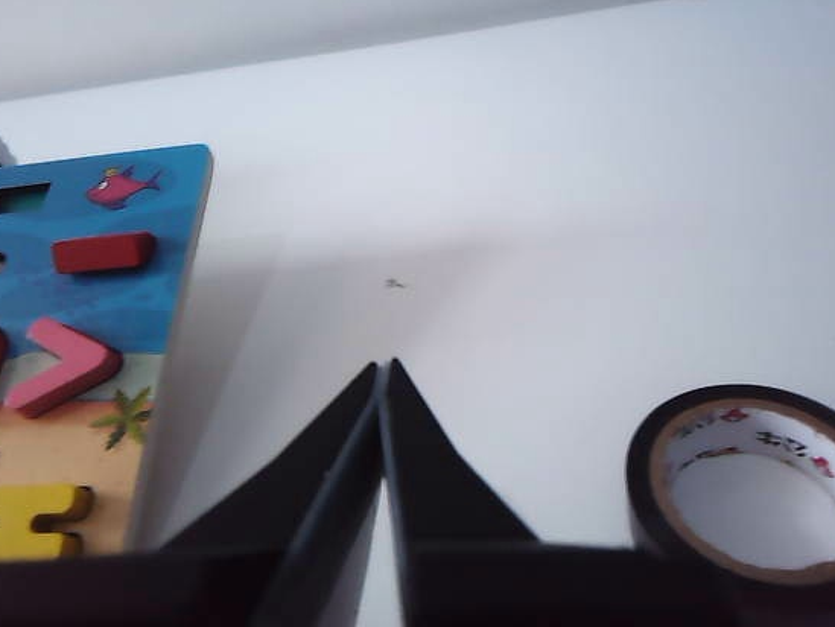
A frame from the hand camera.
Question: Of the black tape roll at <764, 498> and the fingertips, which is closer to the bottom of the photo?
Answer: The black tape roll at <764, 498>.

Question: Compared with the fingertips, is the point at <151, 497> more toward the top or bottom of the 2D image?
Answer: Bottom.

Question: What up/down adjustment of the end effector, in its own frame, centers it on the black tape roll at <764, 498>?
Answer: 58 mm down.

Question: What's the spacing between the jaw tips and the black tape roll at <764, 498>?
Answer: 120 mm.

